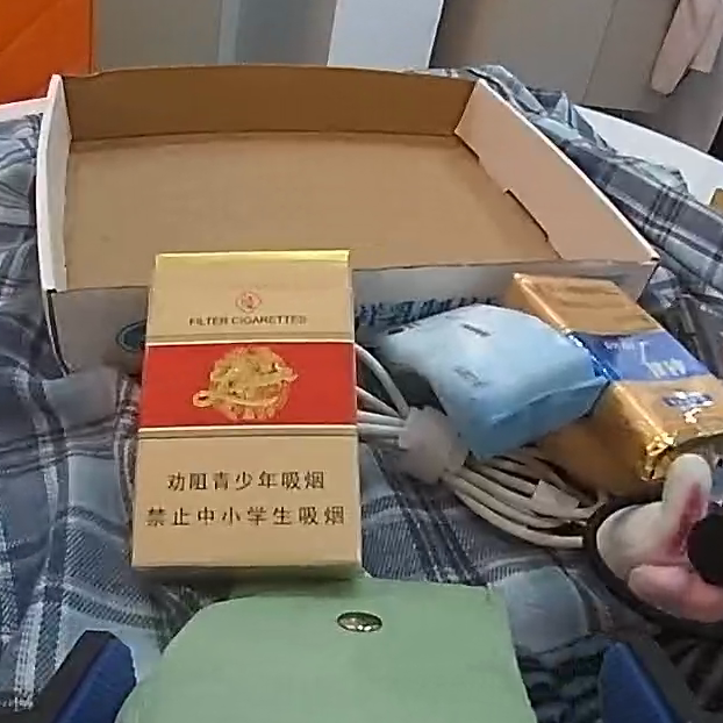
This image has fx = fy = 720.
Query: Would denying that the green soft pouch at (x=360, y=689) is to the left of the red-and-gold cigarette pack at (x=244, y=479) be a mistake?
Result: no
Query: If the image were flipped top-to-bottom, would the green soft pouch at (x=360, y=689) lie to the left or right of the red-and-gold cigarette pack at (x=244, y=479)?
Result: right
